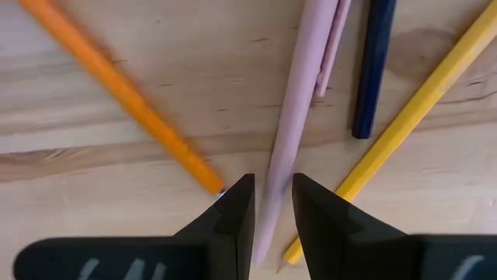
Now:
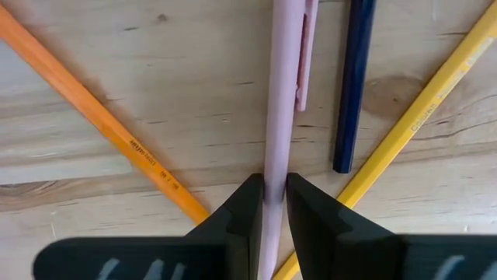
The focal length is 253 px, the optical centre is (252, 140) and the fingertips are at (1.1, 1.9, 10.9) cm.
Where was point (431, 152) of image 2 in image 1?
[459, 117]
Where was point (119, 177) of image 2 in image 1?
[129, 145]
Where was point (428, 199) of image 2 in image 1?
[452, 170]
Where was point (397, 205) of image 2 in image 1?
[418, 176]
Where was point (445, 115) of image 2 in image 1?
[477, 75]
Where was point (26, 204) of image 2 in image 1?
[37, 174]
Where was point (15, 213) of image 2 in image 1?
[28, 182]
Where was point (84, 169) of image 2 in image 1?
[93, 137]
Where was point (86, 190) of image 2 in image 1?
[96, 158]
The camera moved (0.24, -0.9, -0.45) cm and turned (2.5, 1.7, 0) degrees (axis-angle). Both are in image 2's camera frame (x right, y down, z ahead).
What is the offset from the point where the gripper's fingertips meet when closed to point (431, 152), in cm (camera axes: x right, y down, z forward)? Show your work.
Same point in image 1: (459, 117)
Lens distortion: small
Corrected for the turn = (459, 117) rotated by (-2.5, -1.7, 0) degrees = (446, 128)
Disparity in y = 128 - 152 = -24 px
Pixels from centre = 128 - 140 = -12 px
Depth = (focal length * move down - pixels from centre * move ahead) / disparity = (253 * (-0.9) - (-12) * (-0.45)) / (-24) = (-227.7 - 5.4) / (-24) = -233.1 / (-24) = 9.7 cm
Right of the camera = (x - centre x) * depth / focal length = (431 - 252) * 9.7 / 253 = 6.9 cm
Down from the camera = (y - centre y) * depth / focal length = (152 - 140) * 9.7 / 253 = 0.5 cm
Offset = (right, down, depth) - fingertips = (6.9, 0.5, 9.7) - (1.1, 1.9, 10.9) = (5.8, -1.4, -1.2) cm
Between the fingers? no
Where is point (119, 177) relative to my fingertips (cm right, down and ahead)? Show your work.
Same point in image 1: (129, 145)
Lens distortion: small
Corrected for the turn = (129, 145) rotated by (-2.5, -1.7, 0) degrees = (119, 156)
Disparity in y = 156 - 177 = -21 px
Pixels from centre = 156 - 140 = 16 px
Depth = (focal length * move down - pixels from centre * move ahead) / disparity = (253 * (-0.9) - 16 * (-0.45)) / (-21) = (-227.7 - (-7.2)) / (-21) = -220.5 / (-21) = 10.5 cm
Right of the camera = (x - centre x) * depth / focal length = (119 - 252) * 10.5 / 253 = -5.5 cm
Down from the camera = (y - centre y) * depth / focal length = (177 - 140) * 10.5 / 253 = 1.5 cm
Offset = (right, down, depth) - fingertips = (-5.5, 1.5, 10.5) - (1.1, 1.9, 10.9) = (-6.6, -0.4, -0.4) cm
Between the fingers? no
